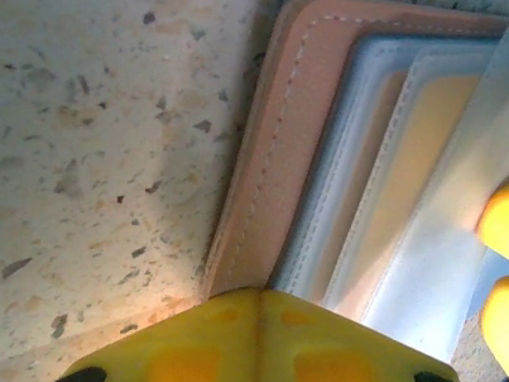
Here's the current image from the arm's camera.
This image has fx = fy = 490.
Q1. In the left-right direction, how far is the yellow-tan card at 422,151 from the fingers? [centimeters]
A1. 3.1 centimeters to the right

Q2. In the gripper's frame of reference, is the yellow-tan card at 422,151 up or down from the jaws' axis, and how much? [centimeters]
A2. 2.8 centimeters up

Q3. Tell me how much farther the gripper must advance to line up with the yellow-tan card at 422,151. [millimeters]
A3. 16 millimeters

